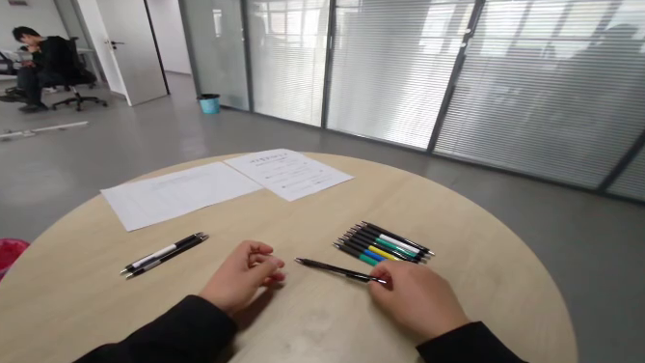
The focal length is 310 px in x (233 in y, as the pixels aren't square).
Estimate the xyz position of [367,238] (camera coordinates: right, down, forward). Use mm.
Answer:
(78, 134, 566)

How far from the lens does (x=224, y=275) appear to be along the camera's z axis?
378mm

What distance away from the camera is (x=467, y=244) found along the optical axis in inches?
22.94

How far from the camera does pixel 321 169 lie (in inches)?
32.42

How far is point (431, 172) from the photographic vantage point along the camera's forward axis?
2.587 meters

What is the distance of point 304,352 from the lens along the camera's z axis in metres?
0.365

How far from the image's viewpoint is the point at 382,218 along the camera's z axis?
0.648 meters

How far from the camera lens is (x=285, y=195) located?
27.27 inches

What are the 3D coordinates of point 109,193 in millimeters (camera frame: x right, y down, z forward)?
(-479, 35, 655)

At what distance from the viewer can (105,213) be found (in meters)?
0.583

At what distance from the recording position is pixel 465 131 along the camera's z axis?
10.539 ft

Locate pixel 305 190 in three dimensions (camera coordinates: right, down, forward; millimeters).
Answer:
(-41, 27, 716)
